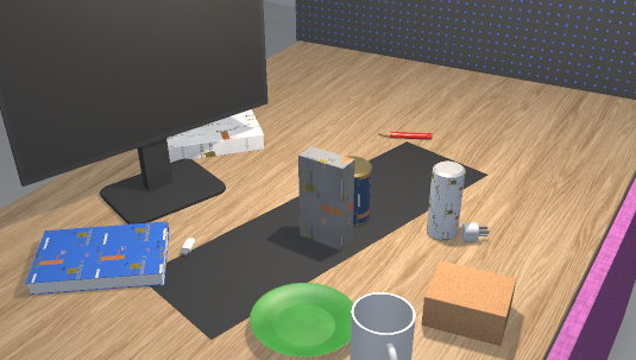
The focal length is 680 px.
Question: Tell me how far into the scene the plate at 302,320 sits, measured from the camera.
Answer: ~103 cm

Question: In this picture, how far from the camera is the box at 326,197?
Answer: ~115 cm

Question: Quick one: depth of the can at 445,200?
Answer: ~117 cm

Question: distance from the plate at 302,320 to the can at 445,200?
Answer: ~33 cm

Question: Between the monitor at 128,69 and the spot at 335,51, which is at greater depth?
Answer: the spot at 335,51

Question: How far is it from the monitor at 128,69 over to the spot at 25,132?
Answer: ~21 cm

Question: does the spot at 25,132 sit closer to the lens than the spot at 266,340 does
(yes/no)
Answer: no

Question: Judging from the image, how far is the box at 326,197 from the spot at 452,303?
Answer: ~28 cm

